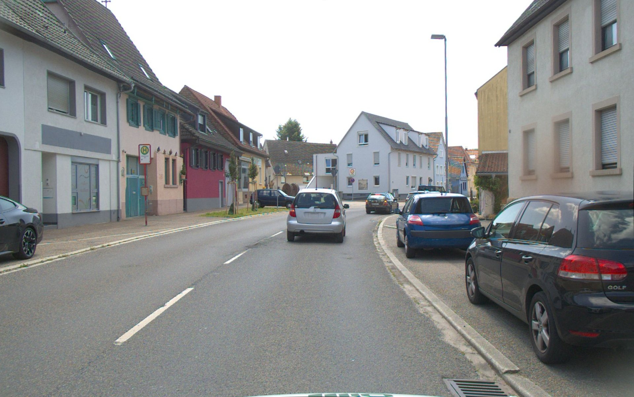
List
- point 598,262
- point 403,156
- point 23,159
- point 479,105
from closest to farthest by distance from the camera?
point 598,262, point 23,159, point 479,105, point 403,156

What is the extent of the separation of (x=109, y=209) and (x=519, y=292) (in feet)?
68.4

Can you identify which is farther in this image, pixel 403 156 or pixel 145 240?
pixel 403 156

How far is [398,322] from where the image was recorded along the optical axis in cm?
645

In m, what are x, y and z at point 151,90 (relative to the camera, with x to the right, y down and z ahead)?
(-8.61, -5.04, 26.94)

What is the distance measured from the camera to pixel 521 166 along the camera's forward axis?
19.6 m

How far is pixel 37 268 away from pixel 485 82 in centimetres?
2624

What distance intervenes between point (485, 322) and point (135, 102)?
77.6ft

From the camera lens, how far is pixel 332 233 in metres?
16.0

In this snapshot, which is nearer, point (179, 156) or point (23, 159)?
point (23, 159)

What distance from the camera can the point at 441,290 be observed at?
8354 millimetres

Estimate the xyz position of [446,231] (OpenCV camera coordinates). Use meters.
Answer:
(2.77, 0.78, 11.90)

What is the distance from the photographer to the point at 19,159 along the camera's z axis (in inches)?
665

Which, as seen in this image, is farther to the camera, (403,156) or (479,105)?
(403,156)

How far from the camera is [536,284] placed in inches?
203

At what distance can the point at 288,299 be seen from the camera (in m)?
7.71

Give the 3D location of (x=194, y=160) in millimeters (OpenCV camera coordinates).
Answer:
(-8490, -2194, 35385)

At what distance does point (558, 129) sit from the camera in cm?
1687

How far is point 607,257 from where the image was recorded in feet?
14.0

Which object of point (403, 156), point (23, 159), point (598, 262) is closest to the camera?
point (598, 262)

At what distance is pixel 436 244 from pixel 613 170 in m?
5.32

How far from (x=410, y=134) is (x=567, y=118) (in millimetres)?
62834

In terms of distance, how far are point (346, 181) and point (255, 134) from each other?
69.6ft
